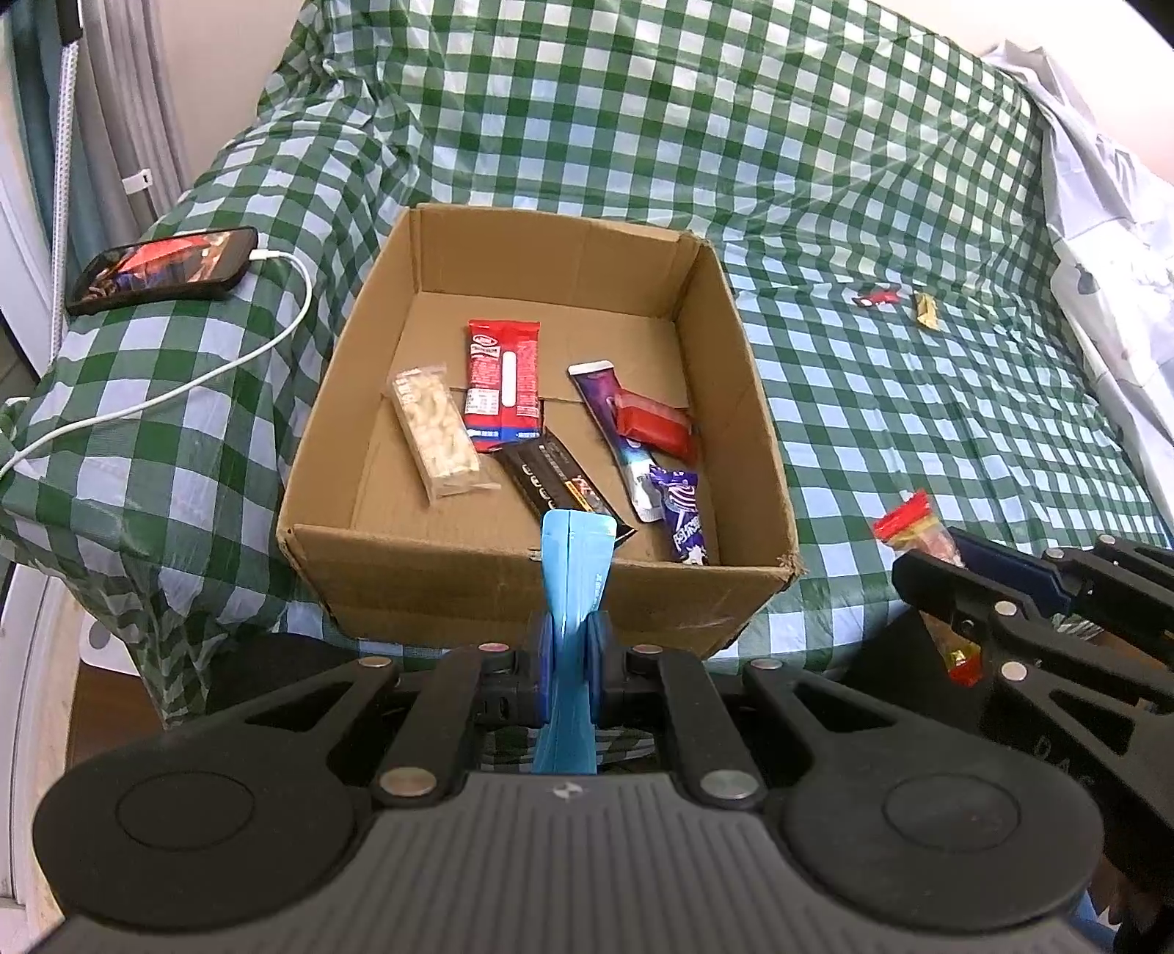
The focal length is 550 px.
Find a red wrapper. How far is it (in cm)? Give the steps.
Pixel: (642, 419)
Endpoints: (614, 407), (693, 440)
Apparent span = √((693 - 614)² + (440 - 407)²) = 86 px
Actual span ≈ 6.9 cm
Distance from the camera = focal length × actual span / apparent span = 550 × 6.9 / 86 = 44.1 cm
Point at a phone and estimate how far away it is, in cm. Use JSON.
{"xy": [202, 263], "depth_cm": 29.4}
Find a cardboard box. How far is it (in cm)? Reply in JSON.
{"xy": [450, 571], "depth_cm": 26.5}
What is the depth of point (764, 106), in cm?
58.1
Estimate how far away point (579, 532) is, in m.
0.165
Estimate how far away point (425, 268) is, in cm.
47.8
